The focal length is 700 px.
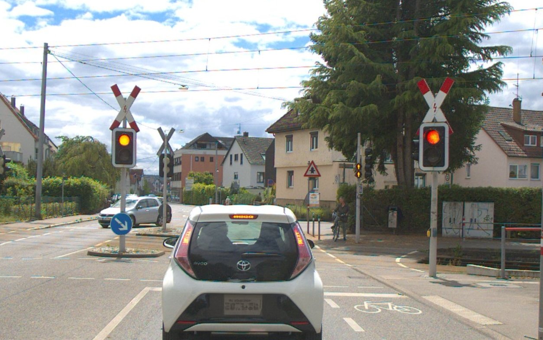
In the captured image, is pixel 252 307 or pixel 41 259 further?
pixel 41 259

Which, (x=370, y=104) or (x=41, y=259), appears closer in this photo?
(x=41, y=259)

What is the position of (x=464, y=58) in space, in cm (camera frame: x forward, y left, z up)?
(2997, -810, 444)

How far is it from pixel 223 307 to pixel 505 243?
20.2m

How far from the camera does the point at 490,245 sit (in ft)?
84.6

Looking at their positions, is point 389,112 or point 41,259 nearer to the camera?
point 41,259

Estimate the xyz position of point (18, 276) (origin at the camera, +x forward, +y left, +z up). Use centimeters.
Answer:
(1359, 498, -198)

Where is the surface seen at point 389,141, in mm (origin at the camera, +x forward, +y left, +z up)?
(30912, -5144, 1162)

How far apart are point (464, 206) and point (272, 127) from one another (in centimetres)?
3296

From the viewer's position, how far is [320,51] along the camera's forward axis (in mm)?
31090

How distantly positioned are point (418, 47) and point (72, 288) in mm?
18999

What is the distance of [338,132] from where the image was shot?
101ft

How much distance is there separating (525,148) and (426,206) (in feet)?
118

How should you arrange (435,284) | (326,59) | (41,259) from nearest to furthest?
(435,284) → (41,259) → (326,59)

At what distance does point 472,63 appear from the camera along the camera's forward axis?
102ft

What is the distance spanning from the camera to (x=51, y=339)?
7.54 meters

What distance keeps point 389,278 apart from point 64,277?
667cm

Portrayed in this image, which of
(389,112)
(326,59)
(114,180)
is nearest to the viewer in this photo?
(389,112)

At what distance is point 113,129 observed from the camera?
18.9 meters

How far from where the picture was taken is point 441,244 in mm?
26329

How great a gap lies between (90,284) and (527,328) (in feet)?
24.5

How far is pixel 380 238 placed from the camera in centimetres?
2850

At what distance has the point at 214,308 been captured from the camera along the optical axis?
661cm
